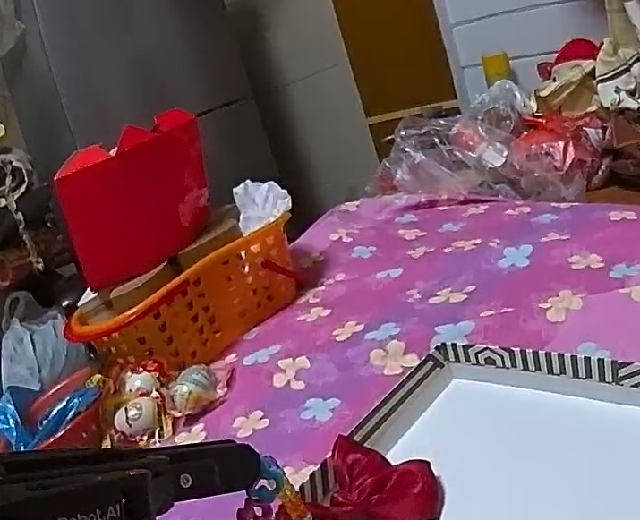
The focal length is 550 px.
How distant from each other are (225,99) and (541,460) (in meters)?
1.42

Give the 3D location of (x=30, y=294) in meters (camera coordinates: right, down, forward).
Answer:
(-0.758, 0.028, 1.309)

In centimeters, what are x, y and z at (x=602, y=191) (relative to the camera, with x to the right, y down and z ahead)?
(48.0, -14.5, 88.4)

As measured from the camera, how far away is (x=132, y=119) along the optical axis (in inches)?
53.80

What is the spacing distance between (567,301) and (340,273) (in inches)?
14.54

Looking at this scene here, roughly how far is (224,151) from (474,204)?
83.3 centimetres

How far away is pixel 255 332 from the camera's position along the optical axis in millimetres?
713

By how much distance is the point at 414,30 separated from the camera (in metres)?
1.38

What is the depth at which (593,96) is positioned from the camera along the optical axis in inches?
38.46

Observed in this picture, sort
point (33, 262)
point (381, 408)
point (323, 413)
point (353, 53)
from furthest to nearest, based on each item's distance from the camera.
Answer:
1. point (353, 53)
2. point (33, 262)
3. point (323, 413)
4. point (381, 408)

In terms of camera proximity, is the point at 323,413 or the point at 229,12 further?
the point at 229,12

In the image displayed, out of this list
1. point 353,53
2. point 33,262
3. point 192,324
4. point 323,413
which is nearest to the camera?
point 323,413

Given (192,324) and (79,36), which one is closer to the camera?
(192,324)

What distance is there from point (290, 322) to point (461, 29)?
0.97 meters

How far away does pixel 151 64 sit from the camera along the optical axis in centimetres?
139.8

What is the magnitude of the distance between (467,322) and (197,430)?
0.29 meters

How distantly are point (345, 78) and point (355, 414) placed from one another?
1361mm

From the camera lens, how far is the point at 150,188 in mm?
647

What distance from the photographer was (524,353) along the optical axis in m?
0.38

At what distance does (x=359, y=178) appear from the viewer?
1.75 m

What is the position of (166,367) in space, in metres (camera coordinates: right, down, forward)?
(-0.181, 0.112, 0.619)

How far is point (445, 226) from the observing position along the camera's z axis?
83.8 centimetres

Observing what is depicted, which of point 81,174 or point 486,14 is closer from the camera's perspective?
point 81,174
